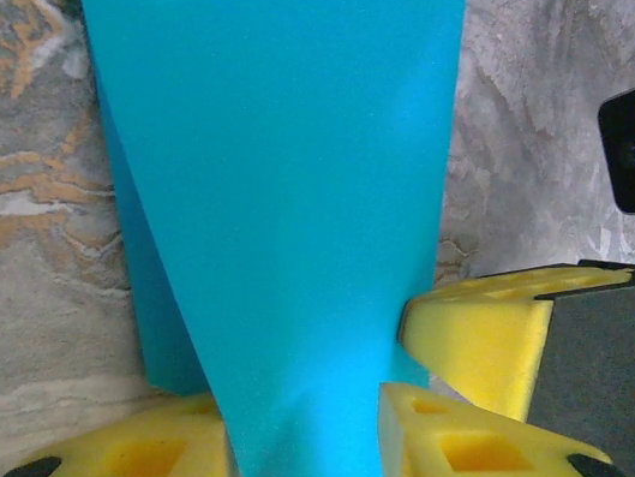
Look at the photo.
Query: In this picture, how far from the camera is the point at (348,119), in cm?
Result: approximately 10.2 cm
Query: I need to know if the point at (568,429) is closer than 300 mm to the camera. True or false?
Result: true
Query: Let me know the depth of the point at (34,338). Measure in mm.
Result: approximately 69 mm
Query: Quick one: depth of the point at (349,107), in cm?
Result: approximately 10.1 cm
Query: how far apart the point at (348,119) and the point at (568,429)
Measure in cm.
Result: approximately 9.4 cm
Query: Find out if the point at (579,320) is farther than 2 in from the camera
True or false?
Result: true
